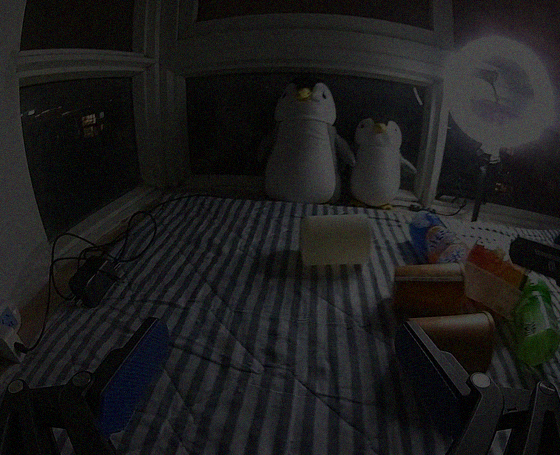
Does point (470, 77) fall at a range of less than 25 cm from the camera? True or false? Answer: false
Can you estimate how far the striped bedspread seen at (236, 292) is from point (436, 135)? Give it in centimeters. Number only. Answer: 61.0
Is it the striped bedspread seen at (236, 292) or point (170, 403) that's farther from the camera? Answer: striped bedspread seen at (236, 292)
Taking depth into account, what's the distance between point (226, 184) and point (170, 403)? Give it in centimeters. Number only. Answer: 63.2
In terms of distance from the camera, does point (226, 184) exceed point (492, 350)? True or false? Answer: true
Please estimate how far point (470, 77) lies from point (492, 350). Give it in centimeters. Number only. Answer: 61.7
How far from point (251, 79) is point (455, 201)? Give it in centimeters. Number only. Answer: 64.7
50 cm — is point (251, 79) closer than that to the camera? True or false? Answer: false
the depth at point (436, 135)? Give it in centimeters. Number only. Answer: 59.7
